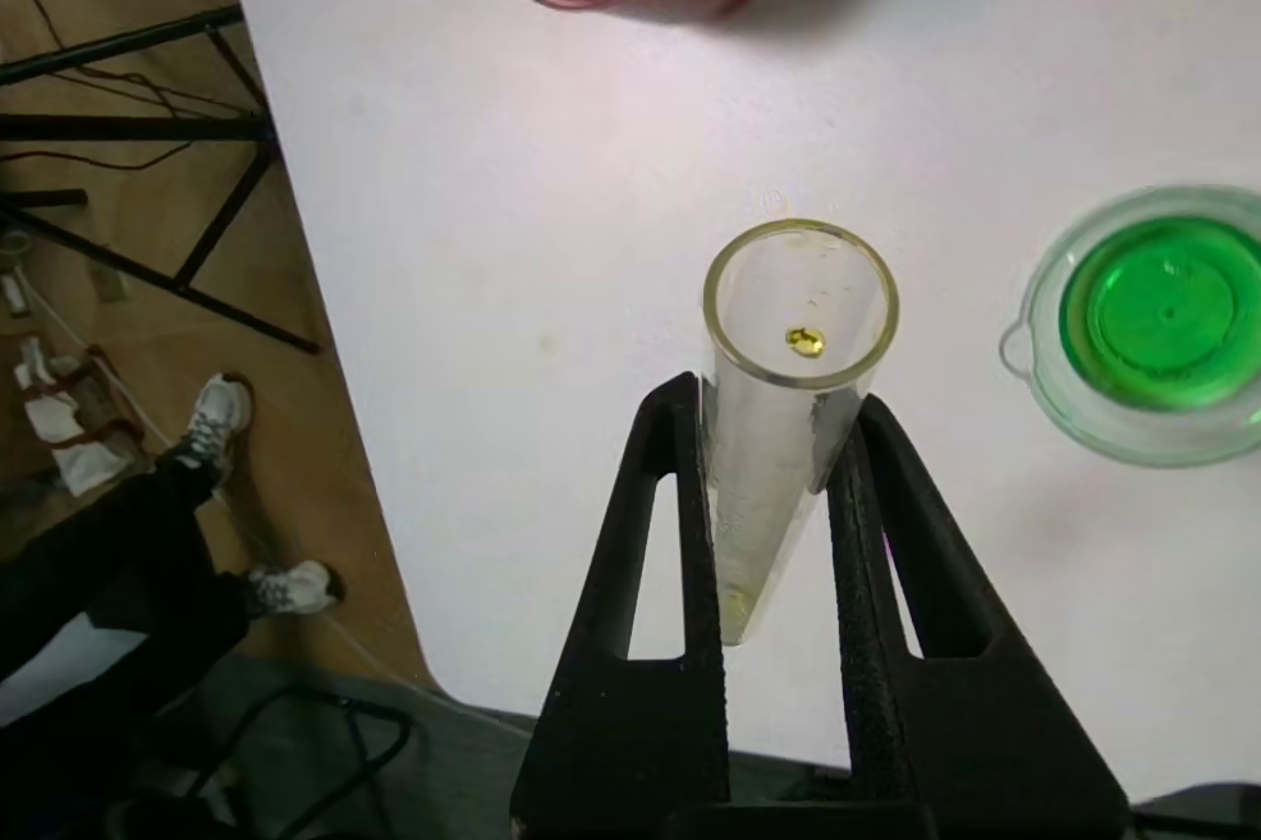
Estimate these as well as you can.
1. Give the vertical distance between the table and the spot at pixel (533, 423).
Its height is 0.0 cm.
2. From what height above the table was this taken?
The camera is at 33.2 cm.
